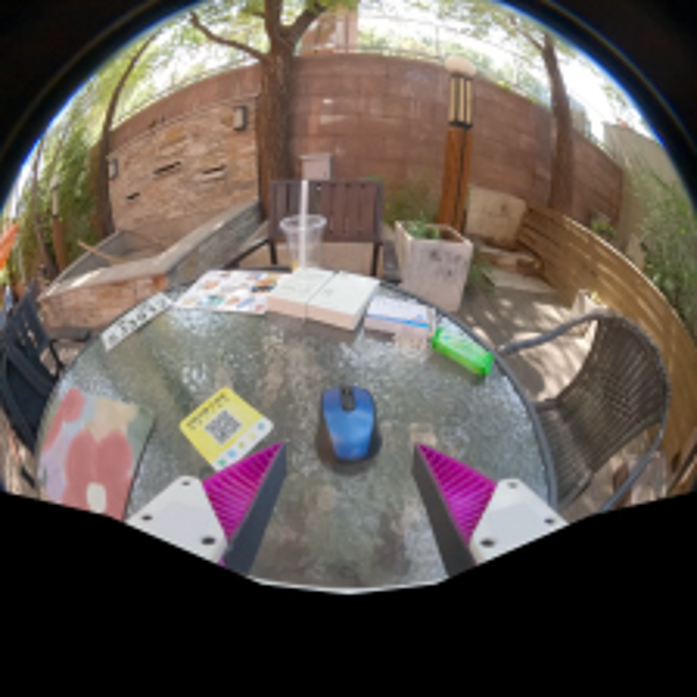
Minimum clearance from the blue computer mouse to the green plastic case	13.9 cm
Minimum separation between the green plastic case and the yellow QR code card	23.5 cm
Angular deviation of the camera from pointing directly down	49 degrees
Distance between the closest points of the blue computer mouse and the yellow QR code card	5.1 cm
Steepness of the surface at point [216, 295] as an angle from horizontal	1 degree
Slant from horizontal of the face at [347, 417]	4 degrees
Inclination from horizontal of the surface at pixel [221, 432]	1 degree
